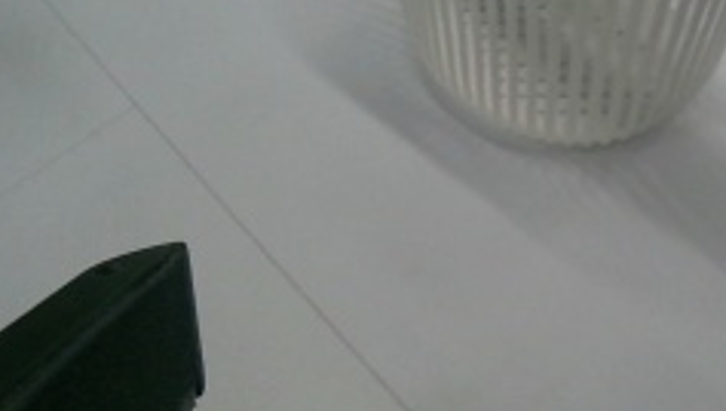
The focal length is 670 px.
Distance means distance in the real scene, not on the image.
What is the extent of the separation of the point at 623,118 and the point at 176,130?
0.585ft

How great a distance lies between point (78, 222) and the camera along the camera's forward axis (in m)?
0.27

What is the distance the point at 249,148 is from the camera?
27.6cm

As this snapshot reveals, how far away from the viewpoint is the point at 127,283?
8.1 centimetres

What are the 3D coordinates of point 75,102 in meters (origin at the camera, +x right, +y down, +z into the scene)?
(-0.122, -0.044, 0.309)

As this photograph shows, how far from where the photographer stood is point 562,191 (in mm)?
234

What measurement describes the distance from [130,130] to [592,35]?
19.4 centimetres

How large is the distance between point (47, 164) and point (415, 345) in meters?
0.17

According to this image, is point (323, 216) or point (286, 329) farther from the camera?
point (323, 216)

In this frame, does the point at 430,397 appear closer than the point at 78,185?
Yes

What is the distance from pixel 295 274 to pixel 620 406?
0.387 ft

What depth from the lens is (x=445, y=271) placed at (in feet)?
0.75

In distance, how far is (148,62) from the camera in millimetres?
314

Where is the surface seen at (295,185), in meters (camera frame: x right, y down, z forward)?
(-0.025, -0.007, 0.261)

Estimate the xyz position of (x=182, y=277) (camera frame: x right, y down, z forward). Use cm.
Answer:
(-2.3, 0.9, 8.9)

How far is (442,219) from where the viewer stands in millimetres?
239

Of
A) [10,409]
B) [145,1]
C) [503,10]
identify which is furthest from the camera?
[145,1]

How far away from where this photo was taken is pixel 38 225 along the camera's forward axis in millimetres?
277

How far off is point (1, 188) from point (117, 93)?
2.34 inches

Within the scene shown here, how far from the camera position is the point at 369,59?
28.8 centimetres

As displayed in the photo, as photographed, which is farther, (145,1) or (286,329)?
(145,1)

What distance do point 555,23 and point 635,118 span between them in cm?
5.6

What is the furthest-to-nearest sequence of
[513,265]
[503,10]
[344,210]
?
[344,210], [513,265], [503,10]
